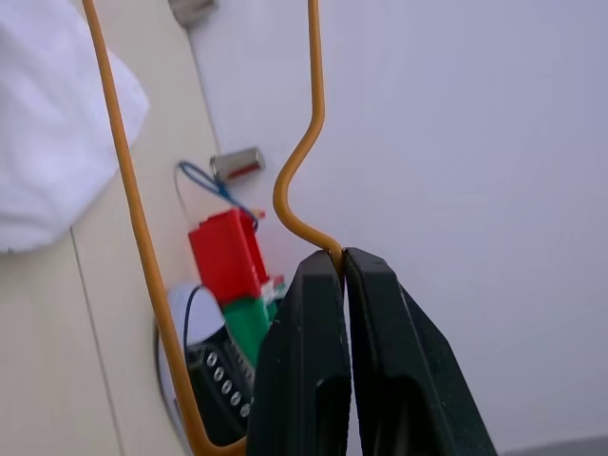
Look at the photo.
Q1. Assess if the spot at (204, 260) is at a larger distance from the camera than the spot at (337, 270).
A1. Yep.

Q2. Assess if the spot at (363, 320) is at a larger distance from the camera than the spot at (129, 355).
A2. Nope.

Q3. Assess if the spot at (31, 189) is at a larger distance from the camera than the spot at (184, 81).
A3. Nope.

Q4. Say the depth of the spot at (137, 329). Tell me briefly.
A4. The range from the camera to the spot at (137, 329) is 34.2 cm.

Q5. Find the distance between the spot at (129, 355) and the spot at (337, 270). Tell me briefly.
A5. Measured in 3D, the distance from the spot at (129, 355) to the spot at (337, 270) is 29.8 cm.

Q6. If you stretched a string from the spot at (363, 320) straight to the spot at (31, 189), how long would it be? Tell me briefly.
A6. Between the spot at (363, 320) and the spot at (31, 189), the distance is 27.2 cm.

